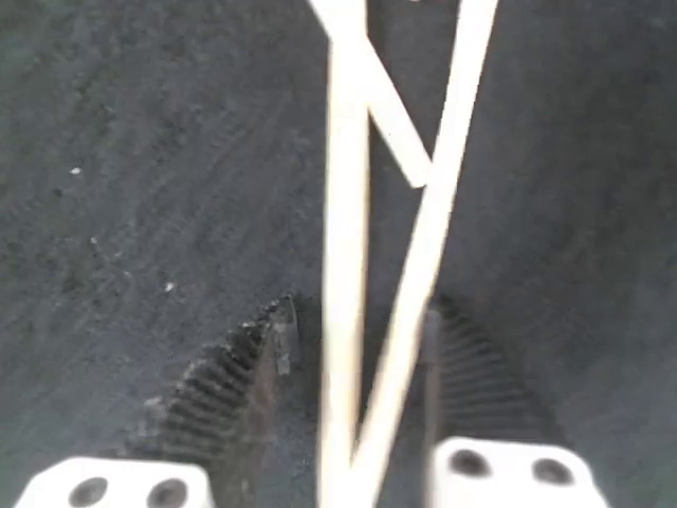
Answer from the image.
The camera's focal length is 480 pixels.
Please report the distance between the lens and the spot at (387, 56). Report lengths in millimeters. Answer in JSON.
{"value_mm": 103}
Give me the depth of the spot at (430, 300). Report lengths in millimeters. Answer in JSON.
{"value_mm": 122}
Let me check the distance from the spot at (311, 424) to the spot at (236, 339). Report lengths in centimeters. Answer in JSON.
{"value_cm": 4.2}
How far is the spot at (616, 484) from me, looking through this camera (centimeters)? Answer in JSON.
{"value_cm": 14.7}
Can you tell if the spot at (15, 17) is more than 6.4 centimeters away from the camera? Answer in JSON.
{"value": true}
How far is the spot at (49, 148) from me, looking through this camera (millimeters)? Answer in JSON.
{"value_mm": 105}
